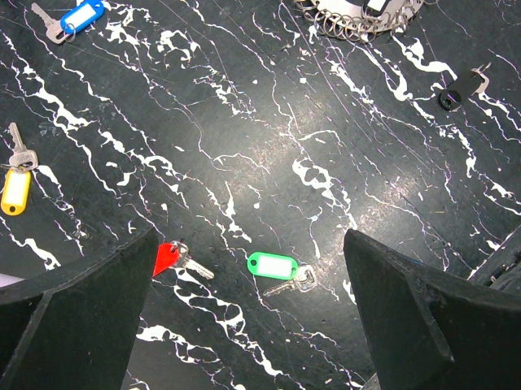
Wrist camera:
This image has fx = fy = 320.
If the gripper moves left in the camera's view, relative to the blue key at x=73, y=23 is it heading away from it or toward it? toward it
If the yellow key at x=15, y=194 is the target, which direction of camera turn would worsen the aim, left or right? right
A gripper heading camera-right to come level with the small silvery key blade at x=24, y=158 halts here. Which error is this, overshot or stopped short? overshot
